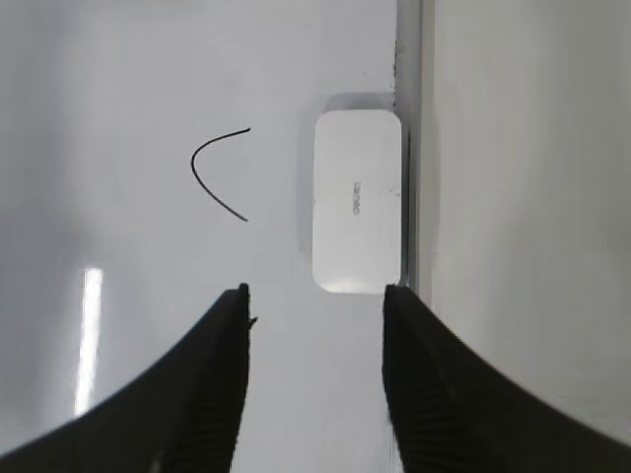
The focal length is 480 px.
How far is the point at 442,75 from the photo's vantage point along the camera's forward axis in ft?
1.21

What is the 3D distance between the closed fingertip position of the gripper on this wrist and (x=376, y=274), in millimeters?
216

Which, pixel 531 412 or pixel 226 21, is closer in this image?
pixel 531 412

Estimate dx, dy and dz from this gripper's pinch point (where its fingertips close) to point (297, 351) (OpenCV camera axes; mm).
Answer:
(-14, 75, 244)

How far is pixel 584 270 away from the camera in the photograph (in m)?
0.35

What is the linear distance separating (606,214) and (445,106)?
13.9 cm

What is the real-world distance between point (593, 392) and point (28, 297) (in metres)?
0.44

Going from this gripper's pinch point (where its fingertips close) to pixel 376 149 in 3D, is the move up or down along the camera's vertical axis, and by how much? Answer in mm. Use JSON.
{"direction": "up", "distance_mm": 73}

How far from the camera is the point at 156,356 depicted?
37.8 cm

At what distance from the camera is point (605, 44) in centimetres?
35.5

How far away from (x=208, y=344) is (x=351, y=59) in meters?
0.32

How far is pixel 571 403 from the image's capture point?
34.9 centimetres

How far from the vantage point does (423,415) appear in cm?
8.5

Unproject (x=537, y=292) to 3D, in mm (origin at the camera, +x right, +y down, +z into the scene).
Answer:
(160, 54, 355)

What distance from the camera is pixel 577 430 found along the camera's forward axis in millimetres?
65

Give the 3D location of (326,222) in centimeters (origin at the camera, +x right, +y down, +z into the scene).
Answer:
(0.6, 0.3, 33.8)

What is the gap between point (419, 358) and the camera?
0.09 m

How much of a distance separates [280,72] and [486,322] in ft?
0.81

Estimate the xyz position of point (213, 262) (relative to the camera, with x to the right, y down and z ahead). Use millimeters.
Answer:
(-81, 34, 377)

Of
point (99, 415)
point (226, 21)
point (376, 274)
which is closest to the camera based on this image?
point (99, 415)

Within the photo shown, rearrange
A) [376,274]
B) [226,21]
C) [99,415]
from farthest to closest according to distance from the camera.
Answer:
[226,21], [376,274], [99,415]

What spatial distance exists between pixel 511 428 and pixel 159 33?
40.1 centimetres

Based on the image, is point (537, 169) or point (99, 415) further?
point (537, 169)

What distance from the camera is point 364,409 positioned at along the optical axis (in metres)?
0.36

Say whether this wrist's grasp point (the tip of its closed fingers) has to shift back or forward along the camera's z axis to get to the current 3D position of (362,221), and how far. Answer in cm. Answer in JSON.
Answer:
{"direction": "forward", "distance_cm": 21.2}

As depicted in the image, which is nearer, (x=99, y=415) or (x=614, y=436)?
(x=99, y=415)

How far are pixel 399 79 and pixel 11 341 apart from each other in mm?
372
